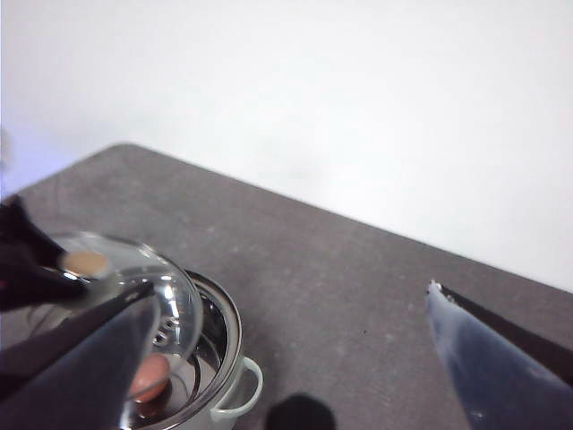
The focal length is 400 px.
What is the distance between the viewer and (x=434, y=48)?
0.65m

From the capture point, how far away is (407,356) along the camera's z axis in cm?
62.4

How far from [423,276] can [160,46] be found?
2.359 feet

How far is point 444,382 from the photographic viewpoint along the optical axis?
1.952ft

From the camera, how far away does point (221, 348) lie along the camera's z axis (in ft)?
1.63

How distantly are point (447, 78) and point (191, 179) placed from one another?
23.17 inches

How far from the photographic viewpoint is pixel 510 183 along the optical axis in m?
0.71

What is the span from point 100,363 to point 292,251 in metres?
0.69

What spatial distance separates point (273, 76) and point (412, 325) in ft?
1.73

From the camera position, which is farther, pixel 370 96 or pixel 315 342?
pixel 370 96

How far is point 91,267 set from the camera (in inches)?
15.14

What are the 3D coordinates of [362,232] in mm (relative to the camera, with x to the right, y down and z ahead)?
(146, 40, 860)

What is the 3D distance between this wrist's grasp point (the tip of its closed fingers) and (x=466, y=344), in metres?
0.05

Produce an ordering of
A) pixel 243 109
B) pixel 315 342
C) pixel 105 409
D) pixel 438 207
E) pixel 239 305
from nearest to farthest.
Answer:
pixel 105 409, pixel 315 342, pixel 239 305, pixel 438 207, pixel 243 109

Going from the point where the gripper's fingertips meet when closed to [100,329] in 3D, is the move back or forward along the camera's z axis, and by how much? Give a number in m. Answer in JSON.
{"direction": "back", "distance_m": 0.040}

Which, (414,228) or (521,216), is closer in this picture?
(521,216)

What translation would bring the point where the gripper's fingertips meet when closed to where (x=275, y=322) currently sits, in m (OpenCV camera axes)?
(-0.029, 0.149, 0.518)

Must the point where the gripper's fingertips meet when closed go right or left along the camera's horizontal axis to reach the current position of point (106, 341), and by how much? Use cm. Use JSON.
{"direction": "left", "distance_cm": 4.5}

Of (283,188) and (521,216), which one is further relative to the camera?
(283,188)

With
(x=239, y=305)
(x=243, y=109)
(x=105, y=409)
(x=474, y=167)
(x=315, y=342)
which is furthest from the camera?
(x=243, y=109)

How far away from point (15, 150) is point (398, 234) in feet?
3.78

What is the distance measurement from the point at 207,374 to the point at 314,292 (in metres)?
0.25

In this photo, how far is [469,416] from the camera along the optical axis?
4.26 inches

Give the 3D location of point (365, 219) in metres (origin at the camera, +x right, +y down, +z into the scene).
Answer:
(0.158, 0.014, 0.885)

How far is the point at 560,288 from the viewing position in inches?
30.57

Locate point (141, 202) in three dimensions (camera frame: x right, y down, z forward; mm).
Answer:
(-324, -25, 865)

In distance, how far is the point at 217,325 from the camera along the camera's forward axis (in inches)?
19.89
